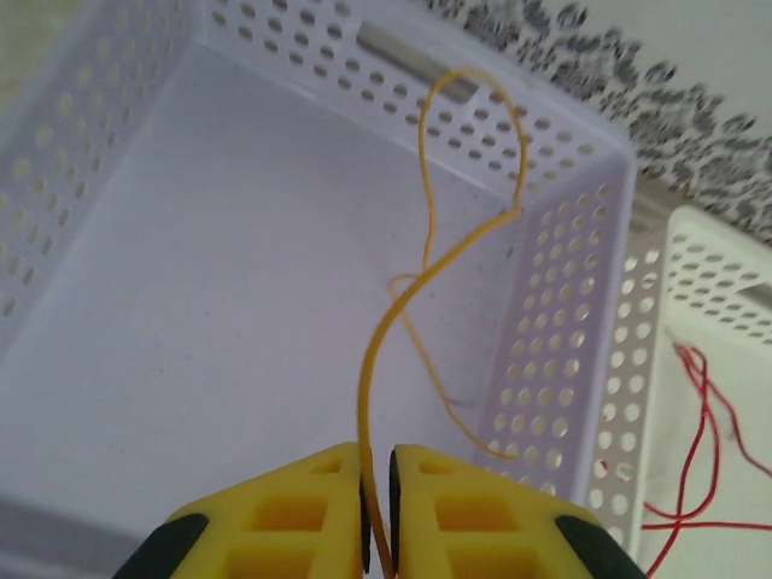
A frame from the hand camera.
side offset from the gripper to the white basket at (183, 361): 3.8 in left
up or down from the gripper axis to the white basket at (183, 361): down
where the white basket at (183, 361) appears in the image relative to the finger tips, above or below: above
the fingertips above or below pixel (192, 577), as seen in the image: above
